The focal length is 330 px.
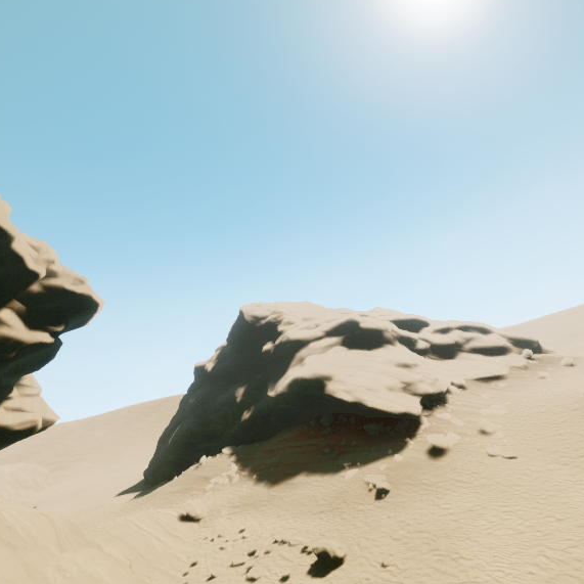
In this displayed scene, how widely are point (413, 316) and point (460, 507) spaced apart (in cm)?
2913

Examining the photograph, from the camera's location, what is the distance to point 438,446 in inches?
867

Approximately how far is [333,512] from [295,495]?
4.19m

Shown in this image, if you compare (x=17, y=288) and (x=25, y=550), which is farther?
(x=25, y=550)

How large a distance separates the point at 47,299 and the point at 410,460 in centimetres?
2225

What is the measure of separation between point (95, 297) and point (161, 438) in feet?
149

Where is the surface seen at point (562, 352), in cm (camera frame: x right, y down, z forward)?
(3519, 803, 4154)

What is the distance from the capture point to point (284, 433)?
3172 centimetres

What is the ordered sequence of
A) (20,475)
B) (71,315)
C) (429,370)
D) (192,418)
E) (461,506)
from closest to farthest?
(71,315), (461,506), (429,370), (192,418), (20,475)

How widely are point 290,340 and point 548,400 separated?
26.1 meters

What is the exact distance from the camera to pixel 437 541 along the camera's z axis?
13884 millimetres

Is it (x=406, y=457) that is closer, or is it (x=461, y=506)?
(x=461, y=506)

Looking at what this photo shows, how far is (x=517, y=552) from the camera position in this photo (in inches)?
471

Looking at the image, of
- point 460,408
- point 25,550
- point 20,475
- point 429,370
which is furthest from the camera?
point 20,475

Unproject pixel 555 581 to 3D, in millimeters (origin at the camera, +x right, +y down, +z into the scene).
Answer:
(8665, 9535, 10289)

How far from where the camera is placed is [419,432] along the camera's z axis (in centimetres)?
2449

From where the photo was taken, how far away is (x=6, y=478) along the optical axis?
232 ft

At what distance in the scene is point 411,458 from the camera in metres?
21.8

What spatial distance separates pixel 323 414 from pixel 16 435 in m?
23.5

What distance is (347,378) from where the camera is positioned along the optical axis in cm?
2991

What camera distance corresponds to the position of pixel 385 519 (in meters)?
16.9

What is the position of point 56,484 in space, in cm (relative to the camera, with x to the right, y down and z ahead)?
(-5321, 4392, 7447)

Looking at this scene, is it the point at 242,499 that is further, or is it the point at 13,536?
the point at 242,499
